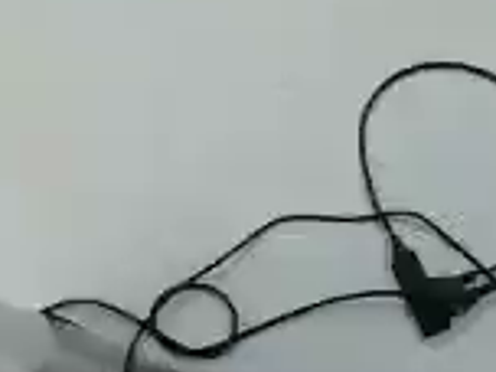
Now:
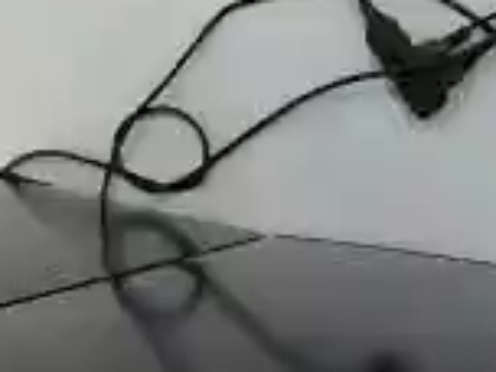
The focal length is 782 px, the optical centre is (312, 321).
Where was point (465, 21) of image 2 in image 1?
[472, 267]
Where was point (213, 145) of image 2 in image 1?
[241, 325]
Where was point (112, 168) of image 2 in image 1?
[146, 326]
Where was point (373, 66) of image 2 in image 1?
[393, 287]
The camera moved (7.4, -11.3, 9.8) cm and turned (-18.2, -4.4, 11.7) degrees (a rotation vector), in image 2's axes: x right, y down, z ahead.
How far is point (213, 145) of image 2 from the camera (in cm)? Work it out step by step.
Same point in image 1: (241, 325)
Lens distortion: small
With the camera's turn undone = (241, 325) rotated by (18.2, 4.4, -11.7) degrees = (276, 80)
Shift in y = 80 - 145 = -65 px
Pixels from centre = 80 - 321 = -241 px
Depth = (focal length * move down - pixels from centre * move ahead) / shift = (782 * (-11.3) - (-241) * 9.8) / (-65) = (-8836.6 - (-2361.8)) / (-65) = -6474.8 / (-65) = 99.6 cm
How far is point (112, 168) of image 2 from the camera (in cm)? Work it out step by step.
Same point in image 1: (146, 326)
Lens distortion: small
With the camera's turn undone = (146, 326) rotated by (18.2, 4.4, -11.7) degrees = (181, 102)
Shift in x = 181 - 112 = 69 px
Pixels from centre = 181 - 312 = -131 px
Depth = (focal length * move right - pixels from centre * move ahead) / shift = (782 * 7.4 - (-131) * 9.8) / 69 = (5786.8 - (-1283.8)) / 69 = 7070.6 / 69 = 102.5 cm
